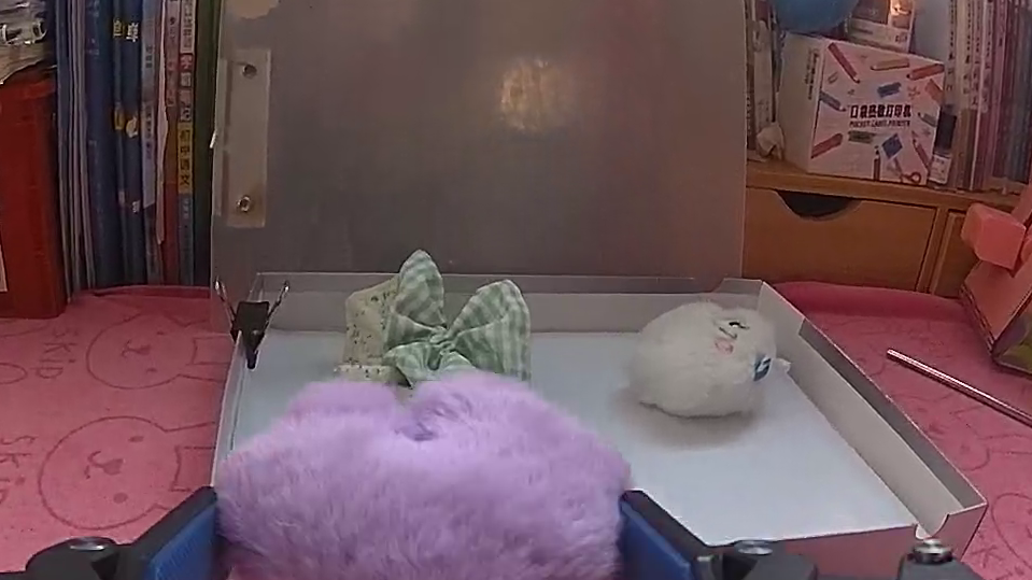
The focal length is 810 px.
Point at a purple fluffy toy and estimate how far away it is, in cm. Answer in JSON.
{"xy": [420, 519], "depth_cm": 12.3}
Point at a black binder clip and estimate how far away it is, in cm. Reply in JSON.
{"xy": [250, 322], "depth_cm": 36.6}
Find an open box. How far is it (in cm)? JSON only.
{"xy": [834, 503], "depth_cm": 31.3}
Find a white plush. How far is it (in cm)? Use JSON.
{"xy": [705, 357], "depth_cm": 36.1}
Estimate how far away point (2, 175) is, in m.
0.401
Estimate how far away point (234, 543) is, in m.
0.130
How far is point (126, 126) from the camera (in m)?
0.422
